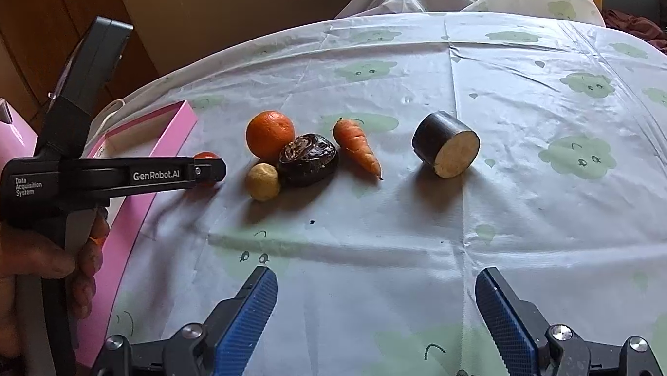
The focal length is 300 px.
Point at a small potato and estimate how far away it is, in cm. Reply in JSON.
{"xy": [262, 183], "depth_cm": 18.4}
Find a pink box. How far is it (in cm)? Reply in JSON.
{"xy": [168, 139], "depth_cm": 25.0}
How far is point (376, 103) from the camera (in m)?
0.254
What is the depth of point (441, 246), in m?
0.154
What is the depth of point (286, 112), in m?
0.274
